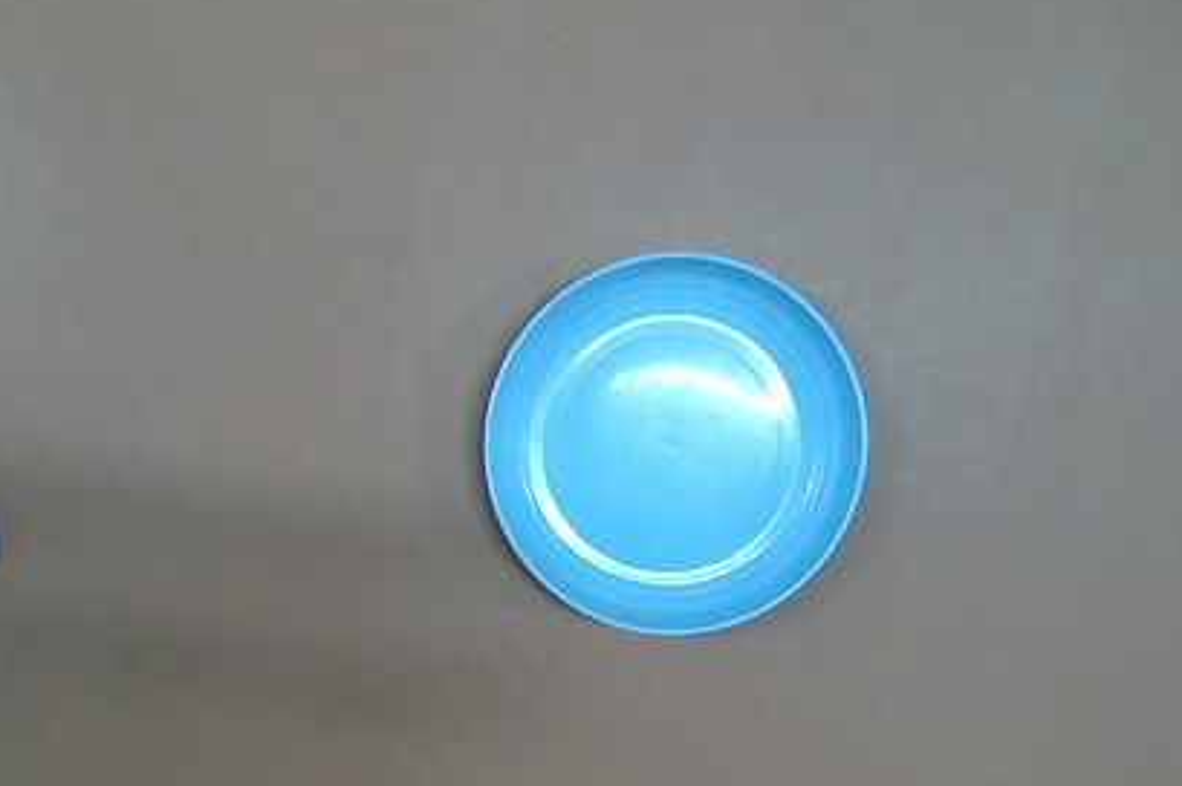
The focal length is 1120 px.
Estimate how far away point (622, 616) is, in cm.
59.4
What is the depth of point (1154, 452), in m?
0.591
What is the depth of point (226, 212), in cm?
59.7
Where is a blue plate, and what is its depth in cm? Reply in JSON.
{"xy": [677, 411], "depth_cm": 59.3}
